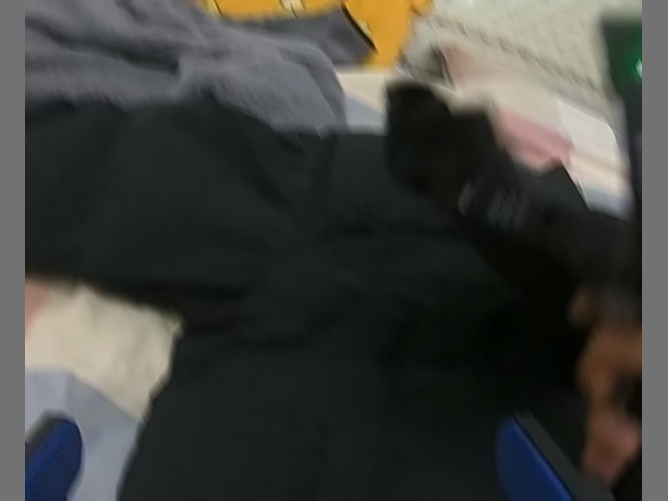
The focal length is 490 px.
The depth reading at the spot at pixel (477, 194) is 20.4 centimetres.
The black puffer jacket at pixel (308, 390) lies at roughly 24.9 centimetres from the camera.
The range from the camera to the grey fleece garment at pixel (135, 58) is 51.1 centimetres.
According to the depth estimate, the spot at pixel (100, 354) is 24.8 centimetres from the camera.
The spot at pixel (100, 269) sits 28.1 centimetres from the camera.
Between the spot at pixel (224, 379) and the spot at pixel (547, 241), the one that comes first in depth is the spot at pixel (547, 241).
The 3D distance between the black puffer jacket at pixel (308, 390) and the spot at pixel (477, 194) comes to 13.0 centimetres.
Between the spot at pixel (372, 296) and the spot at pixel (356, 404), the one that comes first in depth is the spot at pixel (356, 404).
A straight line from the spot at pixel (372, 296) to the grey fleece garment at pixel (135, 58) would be 41.1 centimetres long.
